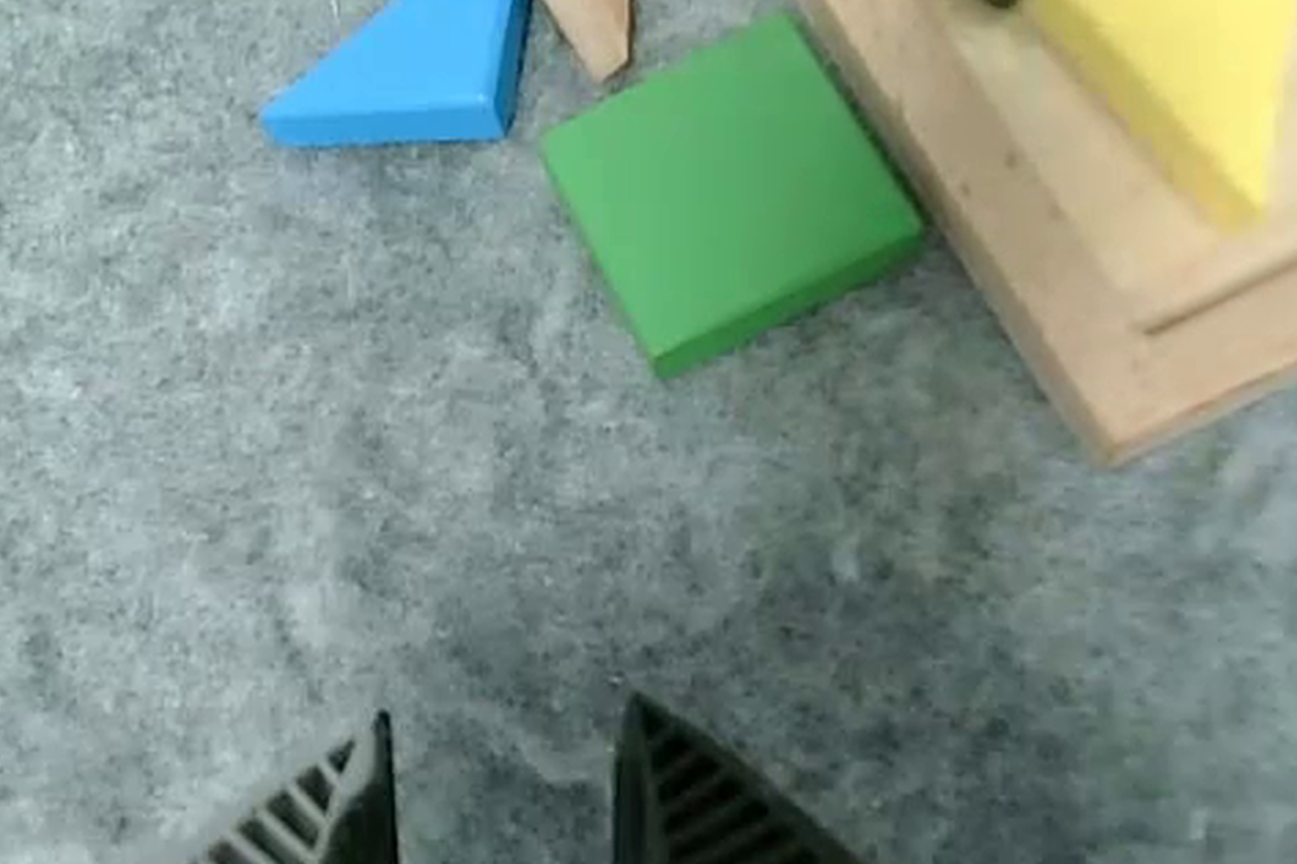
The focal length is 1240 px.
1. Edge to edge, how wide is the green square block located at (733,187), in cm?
3.4
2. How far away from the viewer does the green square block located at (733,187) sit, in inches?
5.7
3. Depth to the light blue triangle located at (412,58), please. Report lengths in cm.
16.3
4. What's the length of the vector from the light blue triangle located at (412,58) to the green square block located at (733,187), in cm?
4.8
